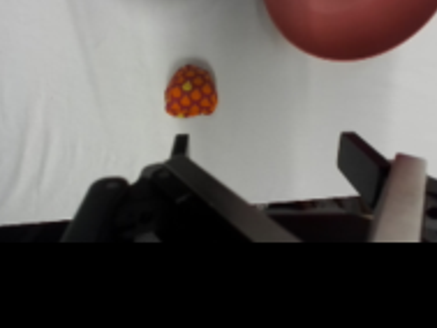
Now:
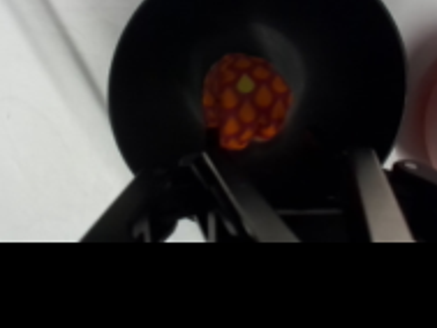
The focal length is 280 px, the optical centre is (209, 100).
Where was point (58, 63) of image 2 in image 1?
out of view
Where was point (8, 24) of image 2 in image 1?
out of view
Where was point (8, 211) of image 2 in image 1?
out of view
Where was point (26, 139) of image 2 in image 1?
out of view
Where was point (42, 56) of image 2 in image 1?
out of view
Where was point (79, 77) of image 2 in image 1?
out of view
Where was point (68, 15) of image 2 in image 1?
out of view
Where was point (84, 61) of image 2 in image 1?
out of view
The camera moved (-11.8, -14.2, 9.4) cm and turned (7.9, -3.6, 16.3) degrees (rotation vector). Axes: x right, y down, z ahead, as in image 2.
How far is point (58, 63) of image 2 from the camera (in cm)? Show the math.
Same point in image 1: out of view, so can't triangulate
Estimated depth ≈ 22.0 cm
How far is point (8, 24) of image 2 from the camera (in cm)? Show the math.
Same point in image 1: out of view, so can't triangulate
Estimated depth ≈ 21.3 cm
